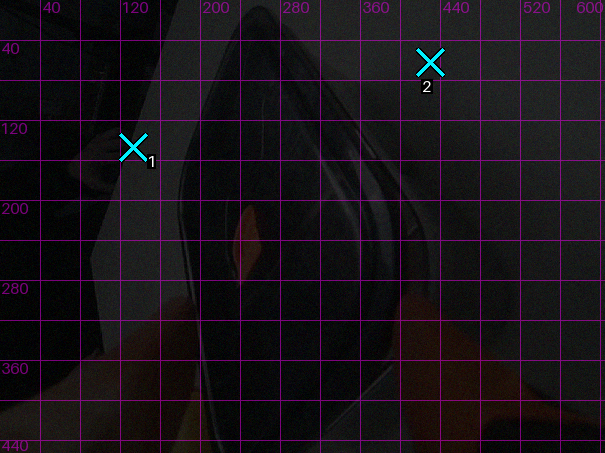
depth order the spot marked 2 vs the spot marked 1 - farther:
the spot marked 1
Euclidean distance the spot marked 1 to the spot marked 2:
25.4 inches
